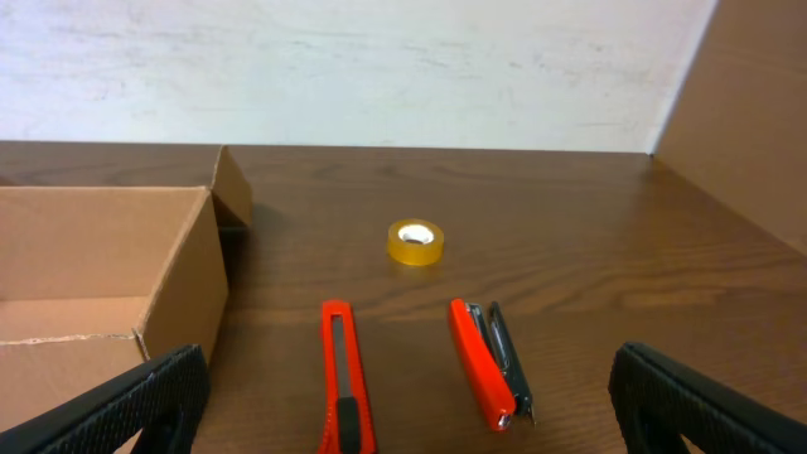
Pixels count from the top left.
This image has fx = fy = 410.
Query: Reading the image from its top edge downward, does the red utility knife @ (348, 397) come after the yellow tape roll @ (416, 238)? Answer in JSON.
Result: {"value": "yes"}
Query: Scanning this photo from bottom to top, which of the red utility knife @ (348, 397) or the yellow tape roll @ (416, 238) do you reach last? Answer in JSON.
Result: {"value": "the yellow tape roll"}
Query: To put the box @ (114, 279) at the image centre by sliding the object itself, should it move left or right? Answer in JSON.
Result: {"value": "right"}
